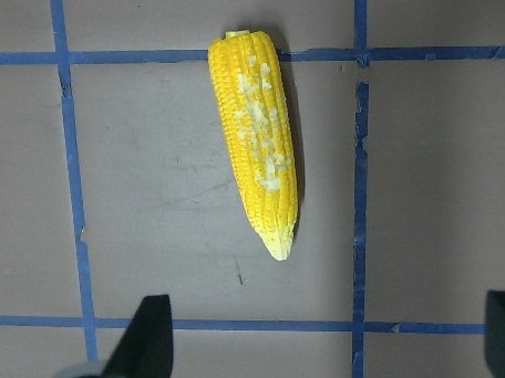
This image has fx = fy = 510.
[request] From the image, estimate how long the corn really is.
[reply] Approximately 18.4cm
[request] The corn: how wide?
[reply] Approximately 4.8cm
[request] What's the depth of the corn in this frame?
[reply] Approximately 36.0cm
